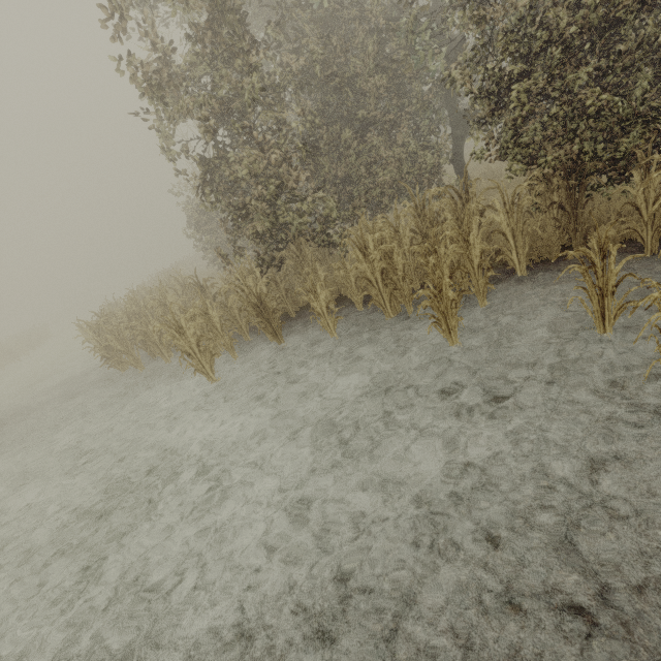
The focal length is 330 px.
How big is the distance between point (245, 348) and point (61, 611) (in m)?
5.44

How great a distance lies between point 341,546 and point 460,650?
1.15 metres

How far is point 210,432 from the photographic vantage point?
558 centimetres

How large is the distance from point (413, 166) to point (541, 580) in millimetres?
11027

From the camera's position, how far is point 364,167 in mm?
9516

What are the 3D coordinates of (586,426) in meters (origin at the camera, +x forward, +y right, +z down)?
(3.01, 2.33, 0.87)

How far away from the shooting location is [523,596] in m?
2.19

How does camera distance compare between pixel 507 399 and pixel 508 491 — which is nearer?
pixel 508 491

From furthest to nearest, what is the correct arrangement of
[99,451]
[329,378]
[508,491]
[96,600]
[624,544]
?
[99,451], [329,378], [96,600], [508,491], [624,544]

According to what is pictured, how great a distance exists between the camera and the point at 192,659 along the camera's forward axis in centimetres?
269

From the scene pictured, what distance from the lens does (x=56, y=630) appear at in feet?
11.3

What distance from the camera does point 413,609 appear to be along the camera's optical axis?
2.37m

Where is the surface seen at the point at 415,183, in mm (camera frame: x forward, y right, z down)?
(10375, 2675, -4620)

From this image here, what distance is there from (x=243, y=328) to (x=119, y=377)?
5.29m

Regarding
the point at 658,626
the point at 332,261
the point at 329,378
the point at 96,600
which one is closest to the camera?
the point at 658,626

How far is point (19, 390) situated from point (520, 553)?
70.6 ft

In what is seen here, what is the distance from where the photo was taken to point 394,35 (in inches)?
335

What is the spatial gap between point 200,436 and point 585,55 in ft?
27.3

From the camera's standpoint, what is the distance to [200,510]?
13.4 feet

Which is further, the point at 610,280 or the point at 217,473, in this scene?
the point at 217,473

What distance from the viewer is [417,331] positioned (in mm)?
5664

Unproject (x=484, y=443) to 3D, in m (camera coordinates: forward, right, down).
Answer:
(3.29, 1.54, 1.13)

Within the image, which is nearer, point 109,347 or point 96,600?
point 96,600
